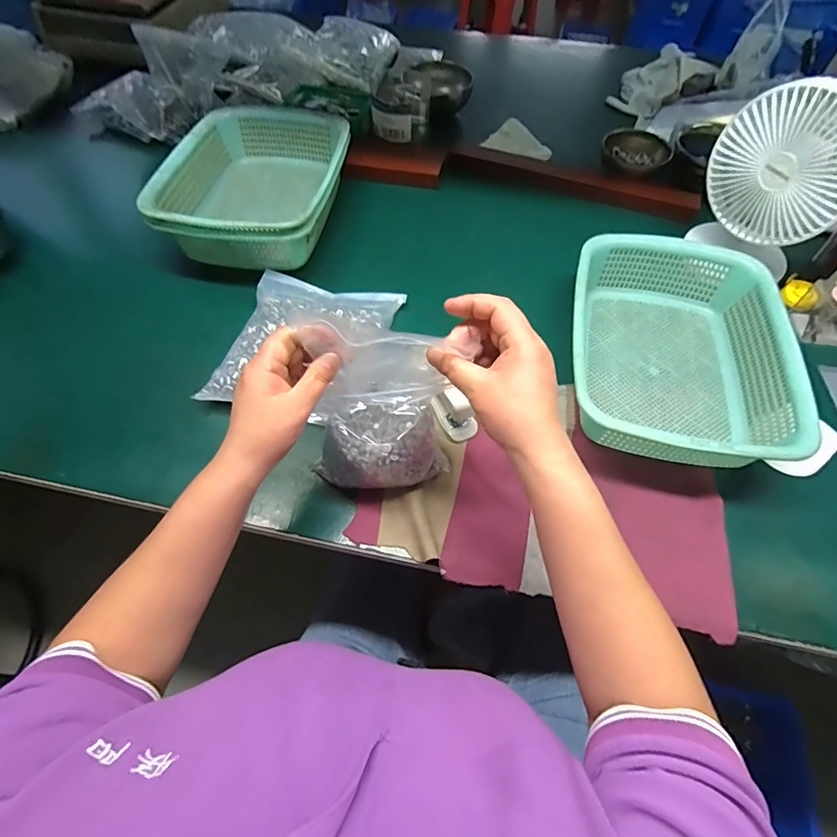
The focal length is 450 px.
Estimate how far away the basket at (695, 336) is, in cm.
51.5
